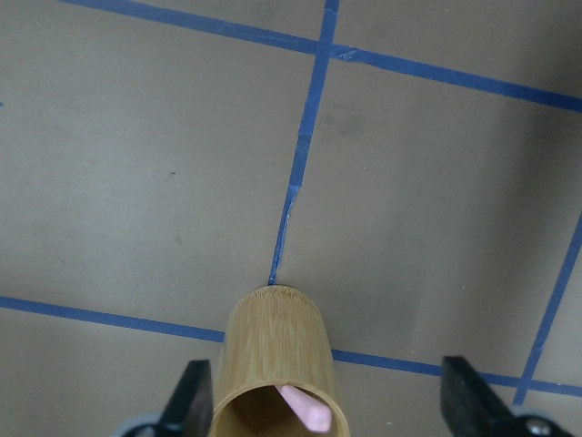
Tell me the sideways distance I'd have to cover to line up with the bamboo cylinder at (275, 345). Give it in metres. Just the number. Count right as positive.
-0.022

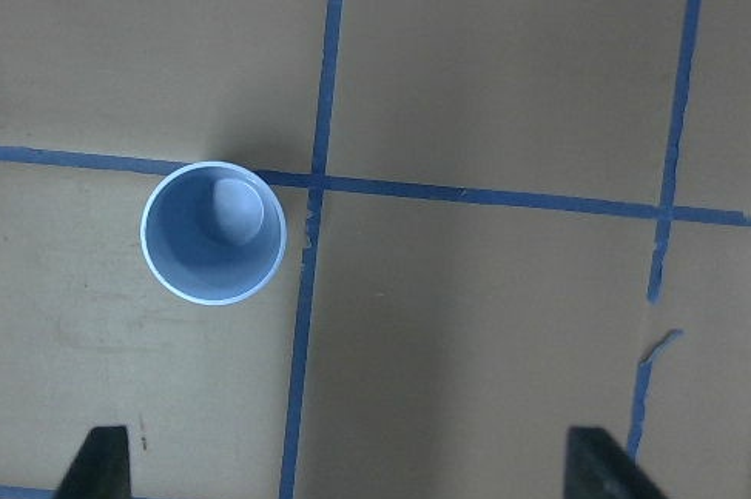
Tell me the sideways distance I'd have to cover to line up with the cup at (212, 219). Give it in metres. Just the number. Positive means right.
-0.066

